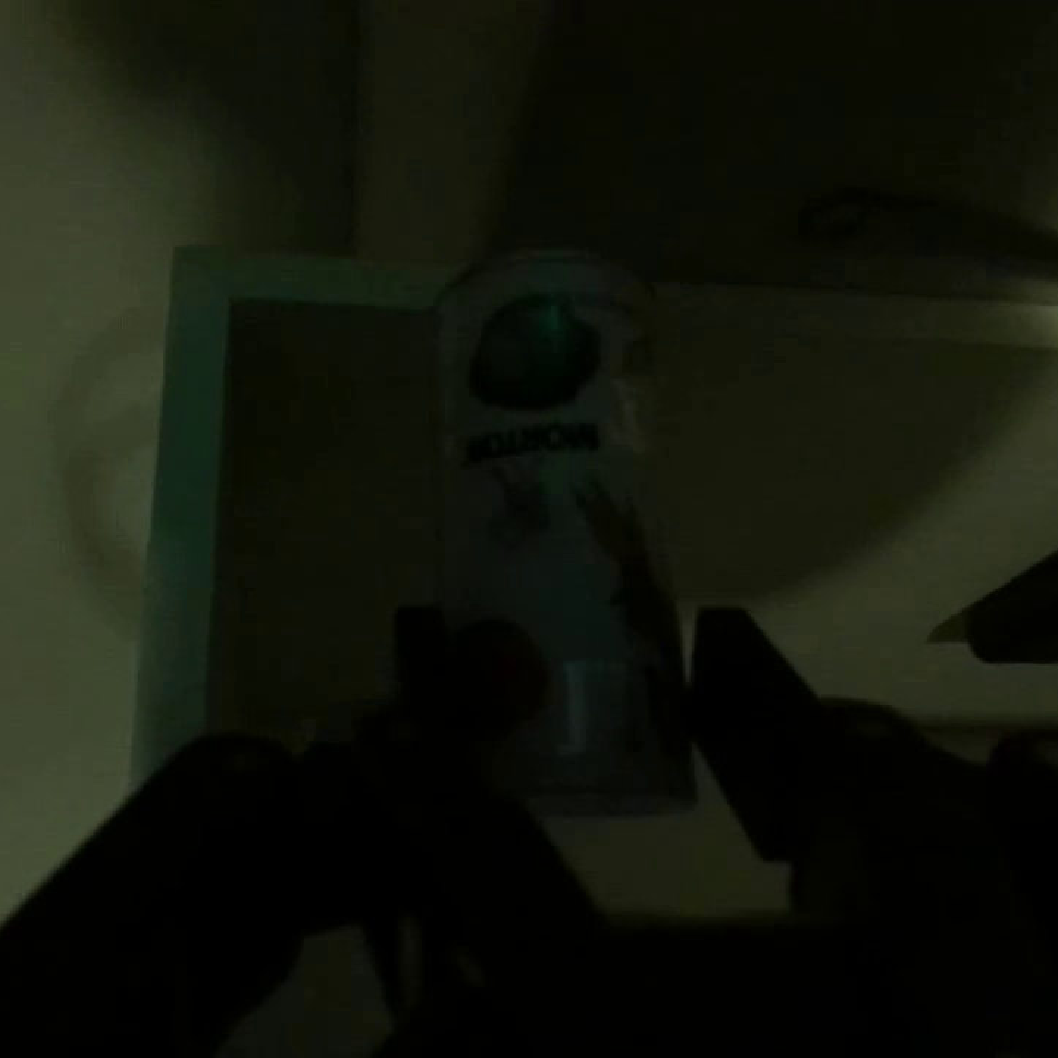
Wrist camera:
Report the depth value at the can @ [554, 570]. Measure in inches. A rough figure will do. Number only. 6
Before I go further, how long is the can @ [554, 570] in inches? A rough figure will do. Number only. 4
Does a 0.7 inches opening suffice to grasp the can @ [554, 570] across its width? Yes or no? No.
